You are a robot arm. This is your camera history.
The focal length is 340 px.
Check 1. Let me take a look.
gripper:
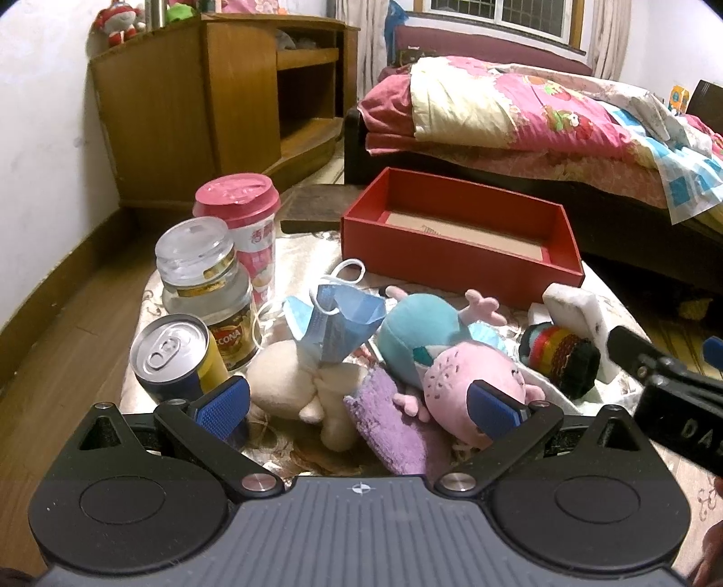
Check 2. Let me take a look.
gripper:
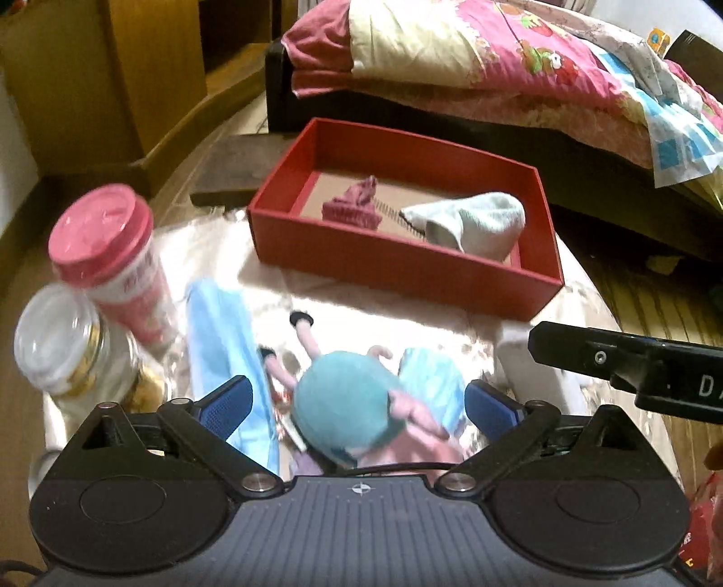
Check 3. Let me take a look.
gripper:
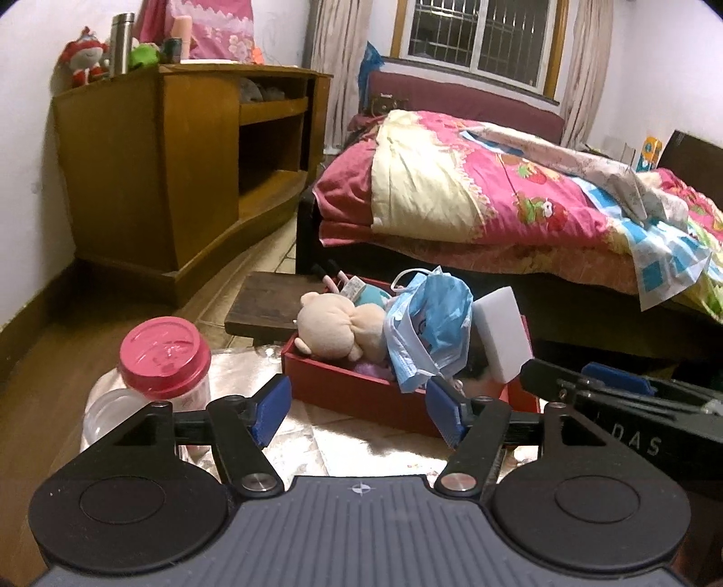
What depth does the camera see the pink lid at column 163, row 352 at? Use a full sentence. In this image, the depth of the pink lid at column 163, row 352 is roughly 22.9 cm.
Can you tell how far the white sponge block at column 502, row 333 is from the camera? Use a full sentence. From where the picture was taken, the white sponge block at column 502, row 333 is about 34.4 cm away.
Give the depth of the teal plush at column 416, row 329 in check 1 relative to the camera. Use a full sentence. Looking through the camera, the teal plush at column 416, row 329 in check 1 is about 25.2 cm away.
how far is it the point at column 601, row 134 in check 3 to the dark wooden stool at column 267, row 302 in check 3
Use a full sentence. Measured point to point, the point at column 601, row 134 in check 3 and the dark wooden stool at column 267, row 302 in check 3 are 333.4 cm apart.
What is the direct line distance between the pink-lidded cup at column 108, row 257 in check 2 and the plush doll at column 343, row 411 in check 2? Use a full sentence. distance from the pink-lidded cup at column 108, row 257 in check 2 to the plush doll at column 343, row 411 in check 2 is roughly 16.5 cm
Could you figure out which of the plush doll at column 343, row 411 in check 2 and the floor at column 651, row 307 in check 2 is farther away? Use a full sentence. For the plush doll at column 343, row 411 in check 2 versus the floor at column 651, row 307 in check 2, the deeper object is the floor.
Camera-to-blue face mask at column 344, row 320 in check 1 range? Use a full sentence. The camera is separated from the blue face mask at column 344, row 320 in check 1 by 19.8 cm.
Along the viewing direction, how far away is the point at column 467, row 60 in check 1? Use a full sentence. In camera coordinates, the point at column 467, row 60 in check 1 has a depth of 109.5 cm.
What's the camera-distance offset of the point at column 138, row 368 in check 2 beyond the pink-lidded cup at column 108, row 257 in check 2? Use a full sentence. Depth-wise, the point at column 138, row 368 in check 2 exceeds the pink-lidded cup at column 108, row 257 in check 2 by 2.8 cm.
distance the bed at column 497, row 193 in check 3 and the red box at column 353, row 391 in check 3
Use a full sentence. The bed at column 497, row 193 in check 3 and the red box at column 353, row 391 in check 3 sit about 41.1 cm from each other.
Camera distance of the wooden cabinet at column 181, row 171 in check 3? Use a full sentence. The camera is separated from the wooden cabinet at column 181, row 171 in check 3 by 66.5 cm.
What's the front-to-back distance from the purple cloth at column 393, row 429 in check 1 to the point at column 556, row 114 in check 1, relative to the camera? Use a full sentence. Compared with the purple cloth at column 393, row 429 in check 1, the point at column 556, row 114 in check 1 is farther from the lens by 26.0 cm.
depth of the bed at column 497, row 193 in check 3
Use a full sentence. The scene depth at the bed at column 497, row 193 in check 3 is 52.3 cm.
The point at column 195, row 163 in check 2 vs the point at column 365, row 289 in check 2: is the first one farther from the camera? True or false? True
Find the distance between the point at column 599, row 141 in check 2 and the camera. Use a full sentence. The distance between the lens and the point at column 599, row 141 in check 2 is 43.5 cm.
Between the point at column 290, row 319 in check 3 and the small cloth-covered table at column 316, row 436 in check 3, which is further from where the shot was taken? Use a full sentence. Seen from the camera, of the small cloth-covered table at column 316, row 436 in check 3 and the point at column 290, row 319 in check 3 the further one is the point at column 290, row 319 in check 3.
